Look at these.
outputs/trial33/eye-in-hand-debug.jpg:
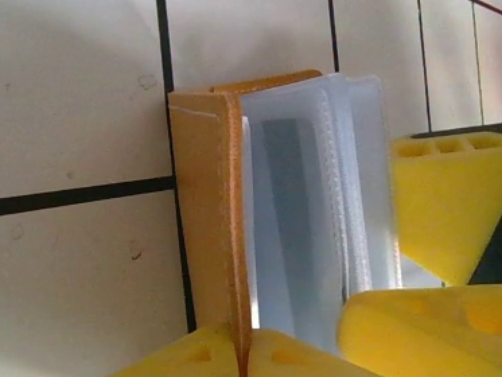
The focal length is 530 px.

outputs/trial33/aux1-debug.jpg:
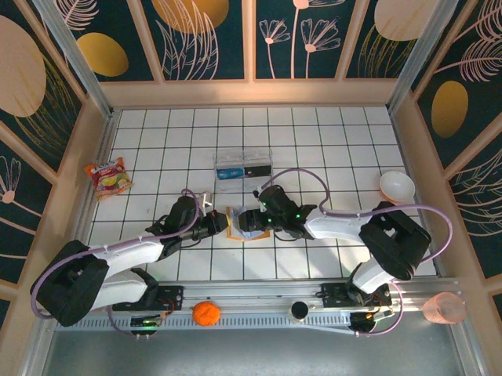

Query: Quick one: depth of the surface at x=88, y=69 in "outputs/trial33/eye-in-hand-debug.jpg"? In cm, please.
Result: 13.7 cm
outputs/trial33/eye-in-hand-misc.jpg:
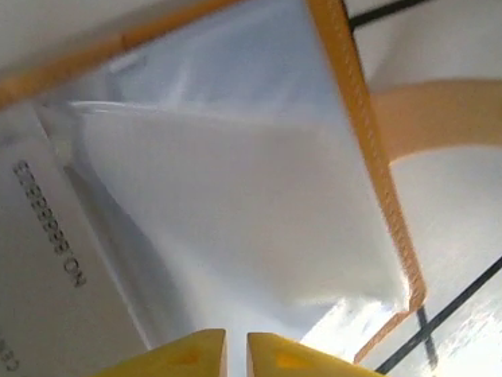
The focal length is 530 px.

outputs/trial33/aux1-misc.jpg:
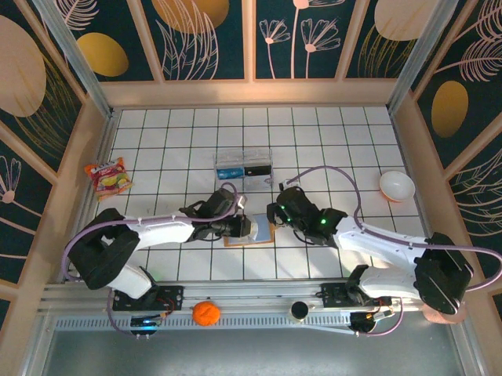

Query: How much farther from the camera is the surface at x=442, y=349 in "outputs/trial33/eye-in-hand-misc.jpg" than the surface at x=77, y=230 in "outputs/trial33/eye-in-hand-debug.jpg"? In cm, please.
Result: 4.8 cm
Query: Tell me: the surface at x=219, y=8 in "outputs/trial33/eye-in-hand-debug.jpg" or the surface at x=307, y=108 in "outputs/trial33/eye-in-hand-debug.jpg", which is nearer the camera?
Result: The surface at x=307, y=108 in "outputs/trial33/eye-in-hand-debug.jpg"
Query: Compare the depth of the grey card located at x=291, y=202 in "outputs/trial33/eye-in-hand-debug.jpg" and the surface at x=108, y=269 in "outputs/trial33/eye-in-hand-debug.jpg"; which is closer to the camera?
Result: The grey card located at x=291, y=202 in "outputs/trial33/eye-in-hand-debug.jpg"
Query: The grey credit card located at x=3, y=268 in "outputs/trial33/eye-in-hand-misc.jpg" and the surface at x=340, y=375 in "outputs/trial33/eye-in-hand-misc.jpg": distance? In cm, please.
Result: 5.7 cm
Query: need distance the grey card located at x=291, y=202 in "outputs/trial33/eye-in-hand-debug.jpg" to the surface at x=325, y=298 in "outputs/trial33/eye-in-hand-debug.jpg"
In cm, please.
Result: 2.4 cm
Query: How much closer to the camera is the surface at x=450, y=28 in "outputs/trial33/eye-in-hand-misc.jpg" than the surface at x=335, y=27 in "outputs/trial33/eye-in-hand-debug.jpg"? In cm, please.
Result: 6.0 cm
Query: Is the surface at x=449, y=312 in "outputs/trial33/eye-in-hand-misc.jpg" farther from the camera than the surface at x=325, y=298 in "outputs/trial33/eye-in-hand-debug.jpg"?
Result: Yes
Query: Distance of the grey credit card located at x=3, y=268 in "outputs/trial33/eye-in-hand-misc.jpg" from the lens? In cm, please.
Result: 8.9 cm
